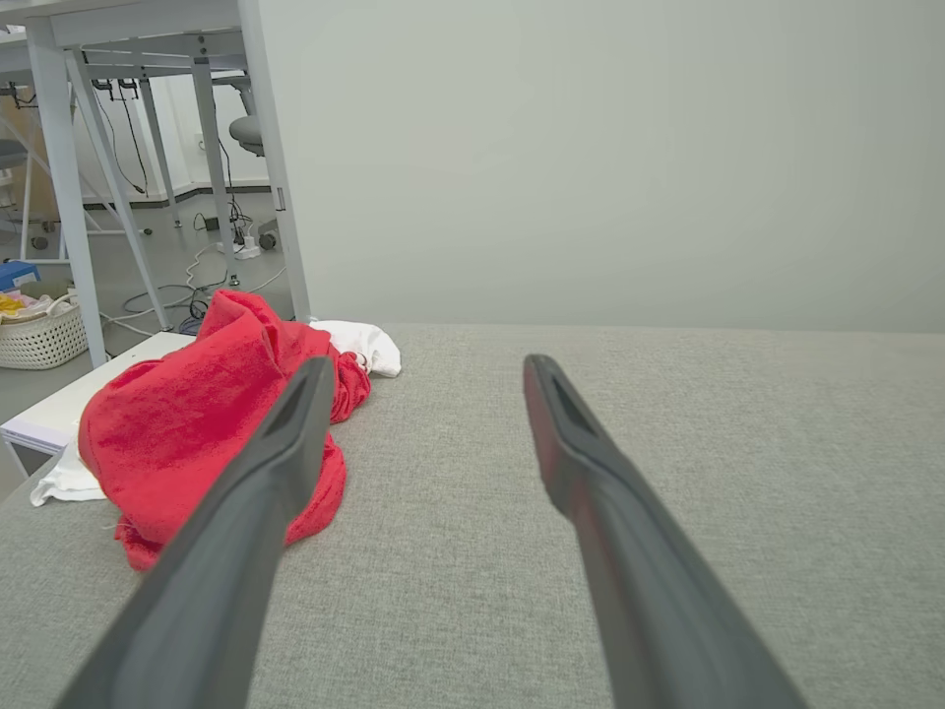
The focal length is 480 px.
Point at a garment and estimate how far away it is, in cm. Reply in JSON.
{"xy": [191, 423], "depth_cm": 24.9}
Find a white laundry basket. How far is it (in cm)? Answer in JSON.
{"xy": [30, 331], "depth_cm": 116.4}
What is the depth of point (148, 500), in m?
0.232
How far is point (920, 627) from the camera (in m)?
0.194
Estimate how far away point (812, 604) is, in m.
0.208
